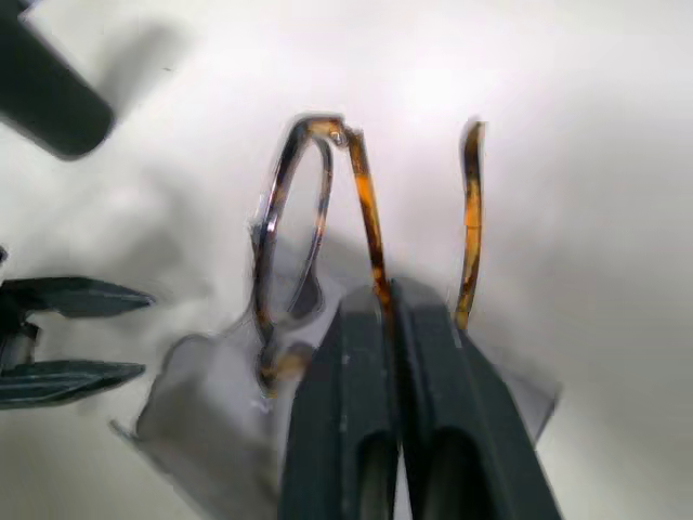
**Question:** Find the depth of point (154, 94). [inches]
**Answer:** 13.7in

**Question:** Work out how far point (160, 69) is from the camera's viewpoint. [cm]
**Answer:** 35.8cm

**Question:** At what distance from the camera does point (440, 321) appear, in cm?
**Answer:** 7.2cm

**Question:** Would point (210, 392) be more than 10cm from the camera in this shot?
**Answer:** yep

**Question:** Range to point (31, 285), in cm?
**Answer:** 20.6cm

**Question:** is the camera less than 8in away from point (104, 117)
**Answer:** nope

